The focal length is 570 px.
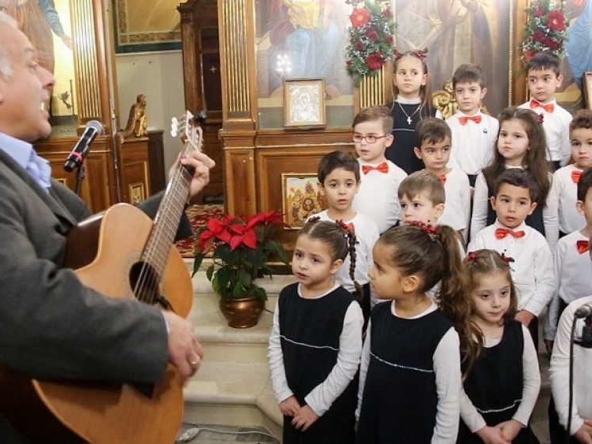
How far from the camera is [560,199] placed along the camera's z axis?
10.1 feet

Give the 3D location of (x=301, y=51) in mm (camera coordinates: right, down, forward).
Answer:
(47, -1437, 4778)

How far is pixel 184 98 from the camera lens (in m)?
8.91

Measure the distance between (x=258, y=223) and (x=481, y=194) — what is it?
140 centimetres

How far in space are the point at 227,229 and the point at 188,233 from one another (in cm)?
160

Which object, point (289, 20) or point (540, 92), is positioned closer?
point (540, 92)

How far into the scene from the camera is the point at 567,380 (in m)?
2.01

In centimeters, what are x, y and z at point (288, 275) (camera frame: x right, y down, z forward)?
(-6, 42, 447)

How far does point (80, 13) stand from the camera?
217 inches

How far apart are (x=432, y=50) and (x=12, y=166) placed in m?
4.15

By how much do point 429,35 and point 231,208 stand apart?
7.28 ft

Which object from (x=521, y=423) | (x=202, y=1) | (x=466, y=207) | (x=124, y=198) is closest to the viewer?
(x=521, y=423)

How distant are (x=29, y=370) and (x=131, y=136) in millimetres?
5693

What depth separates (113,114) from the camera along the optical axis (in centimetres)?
583

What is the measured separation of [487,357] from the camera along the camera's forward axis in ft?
6.86

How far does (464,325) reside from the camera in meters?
2.02

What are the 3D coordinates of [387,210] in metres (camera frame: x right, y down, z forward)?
(0.51, -0.06, 3.16)

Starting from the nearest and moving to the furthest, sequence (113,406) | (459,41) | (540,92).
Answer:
(113,406), (540,92), (459,41)

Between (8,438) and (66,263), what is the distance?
14.8 inches

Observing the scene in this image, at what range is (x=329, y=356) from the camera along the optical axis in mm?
2276

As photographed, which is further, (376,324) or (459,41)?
(459,41)

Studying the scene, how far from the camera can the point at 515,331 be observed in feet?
6.96

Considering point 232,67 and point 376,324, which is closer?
point 376,324
